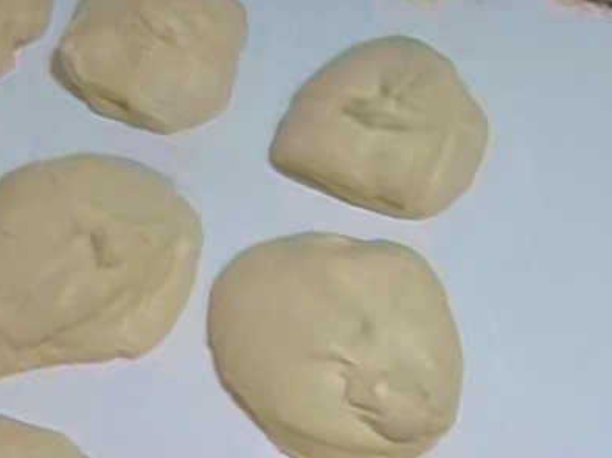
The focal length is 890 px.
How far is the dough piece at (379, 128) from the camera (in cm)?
88.9
